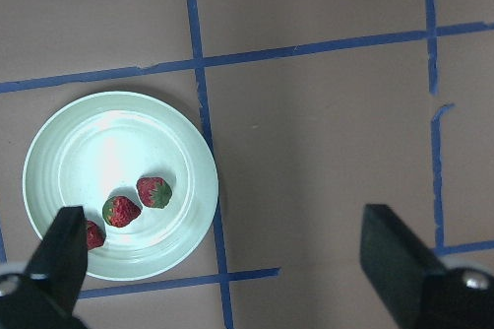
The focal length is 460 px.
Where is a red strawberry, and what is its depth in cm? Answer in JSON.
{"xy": [154, 190], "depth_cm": 45.7}
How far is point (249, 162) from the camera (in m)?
0.487
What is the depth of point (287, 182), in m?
0.491
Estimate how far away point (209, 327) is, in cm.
51.7
